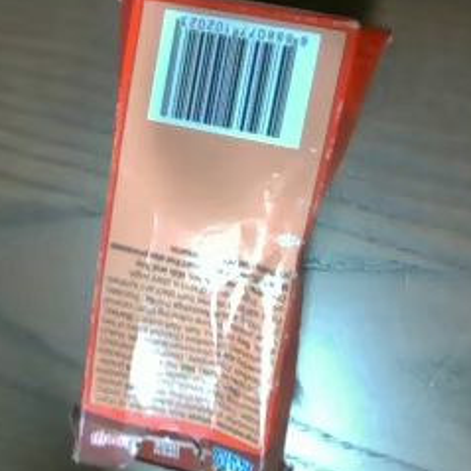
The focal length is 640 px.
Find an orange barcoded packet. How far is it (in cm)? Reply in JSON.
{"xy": [243, 73], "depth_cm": 16.0}
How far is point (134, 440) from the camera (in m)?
0.185
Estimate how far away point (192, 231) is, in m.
0.168
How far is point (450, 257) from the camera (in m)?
0.208
